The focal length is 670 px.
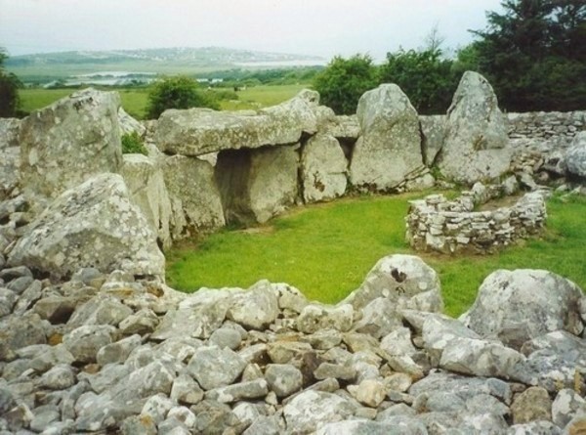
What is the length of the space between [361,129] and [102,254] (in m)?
14.1

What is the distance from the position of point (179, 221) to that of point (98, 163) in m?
4.10

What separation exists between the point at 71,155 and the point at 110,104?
121 centimetres

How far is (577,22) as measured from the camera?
30.3 meters

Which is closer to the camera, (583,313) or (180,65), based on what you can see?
(583,313)

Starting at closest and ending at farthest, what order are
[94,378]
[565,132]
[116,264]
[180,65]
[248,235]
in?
[94,378], [116,264], [248,235], [565,132], [180,65]

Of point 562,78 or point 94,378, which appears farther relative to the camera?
point 562,78

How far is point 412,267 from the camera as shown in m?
6.62

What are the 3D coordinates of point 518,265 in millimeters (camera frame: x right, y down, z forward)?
(4336, 922, 12820)

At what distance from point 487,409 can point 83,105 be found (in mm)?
9701

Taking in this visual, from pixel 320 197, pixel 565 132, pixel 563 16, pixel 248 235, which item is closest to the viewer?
pixel 248 235

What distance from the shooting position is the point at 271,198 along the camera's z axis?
18000 mm

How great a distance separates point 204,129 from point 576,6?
22.2 m

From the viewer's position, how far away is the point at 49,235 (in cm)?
765

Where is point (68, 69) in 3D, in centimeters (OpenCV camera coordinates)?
(-602, -396, 1788)

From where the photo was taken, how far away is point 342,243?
49.3 ft

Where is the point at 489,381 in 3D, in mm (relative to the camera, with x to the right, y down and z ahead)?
(1212, 1010, 4098)

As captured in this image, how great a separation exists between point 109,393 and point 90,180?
192 inches

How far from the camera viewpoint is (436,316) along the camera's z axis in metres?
5.27

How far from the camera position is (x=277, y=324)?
18.8 feet

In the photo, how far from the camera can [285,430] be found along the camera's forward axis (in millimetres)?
3953

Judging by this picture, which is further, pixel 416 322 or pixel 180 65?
pixel 180 65

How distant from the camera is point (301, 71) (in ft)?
199
